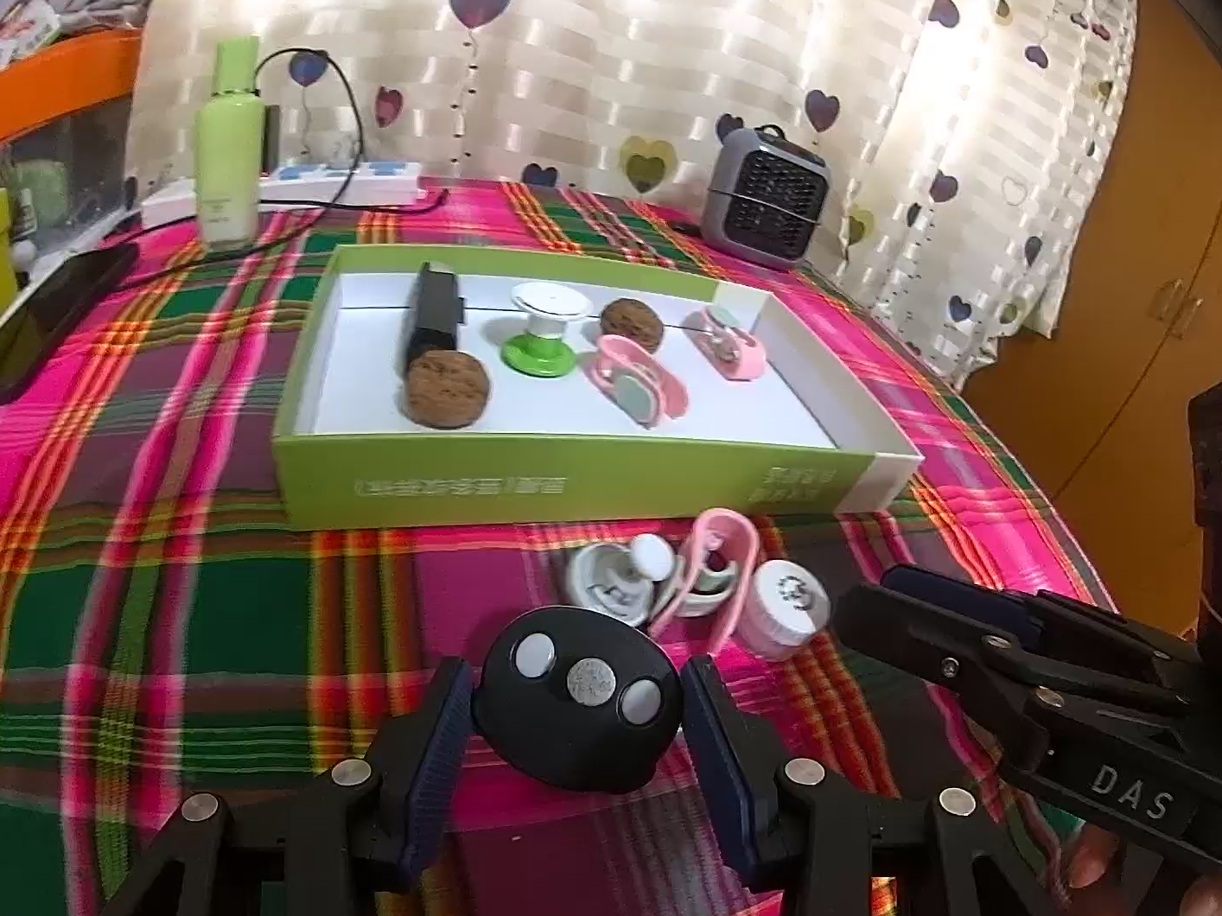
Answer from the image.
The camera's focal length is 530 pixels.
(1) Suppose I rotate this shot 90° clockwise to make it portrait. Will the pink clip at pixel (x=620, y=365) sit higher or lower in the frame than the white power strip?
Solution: lower
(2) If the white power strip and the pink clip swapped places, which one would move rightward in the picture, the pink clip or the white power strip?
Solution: the white power strip
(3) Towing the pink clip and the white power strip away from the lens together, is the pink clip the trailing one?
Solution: yes
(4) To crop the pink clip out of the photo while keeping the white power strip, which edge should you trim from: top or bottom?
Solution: bottom
